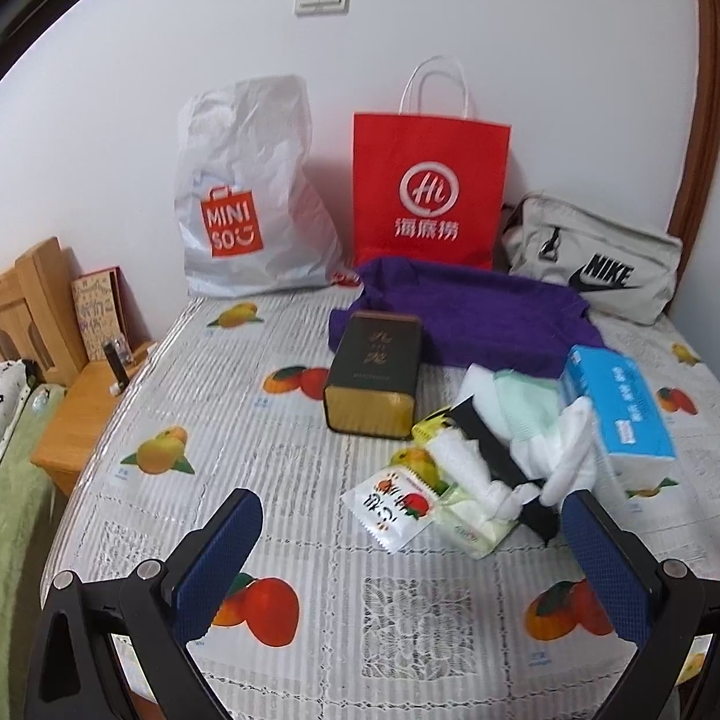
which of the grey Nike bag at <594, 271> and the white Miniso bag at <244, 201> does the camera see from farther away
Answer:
The grey Nike bag
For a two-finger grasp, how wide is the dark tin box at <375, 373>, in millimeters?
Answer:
Approx. 78 mm
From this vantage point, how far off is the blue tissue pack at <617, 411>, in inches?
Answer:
Approx. 11.9 in
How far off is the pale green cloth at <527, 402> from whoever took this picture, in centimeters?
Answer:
Approx. 27.7 cm
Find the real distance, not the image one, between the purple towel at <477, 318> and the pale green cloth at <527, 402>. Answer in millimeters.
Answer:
Approx. 247 mm
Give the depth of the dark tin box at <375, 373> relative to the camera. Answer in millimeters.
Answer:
Approx. 307 mm
